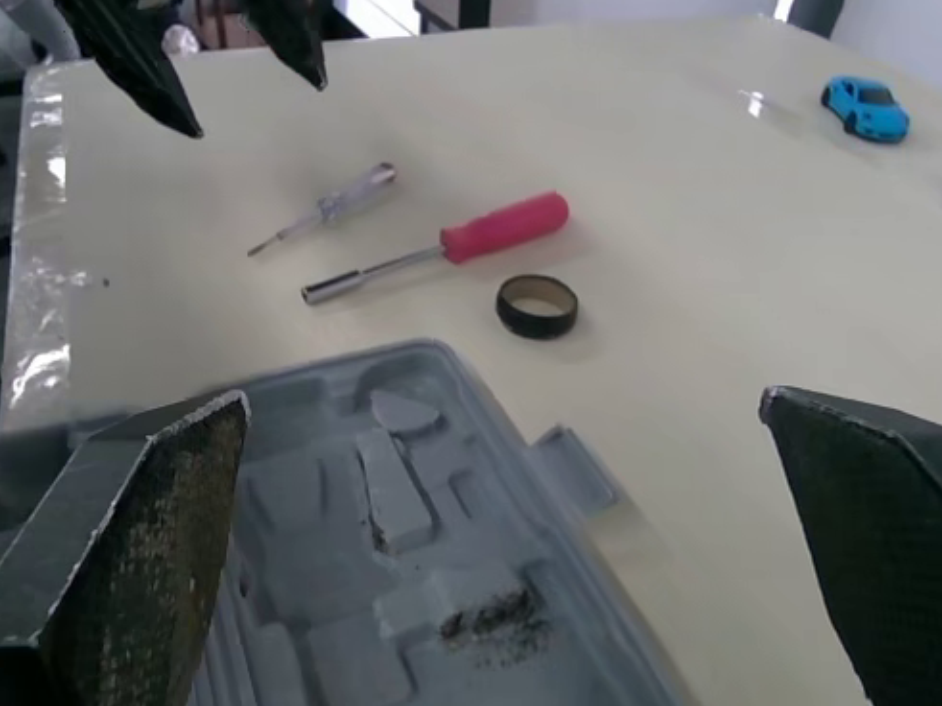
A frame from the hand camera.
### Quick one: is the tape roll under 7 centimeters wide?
Yes.

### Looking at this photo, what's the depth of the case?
24.3 centimeters.

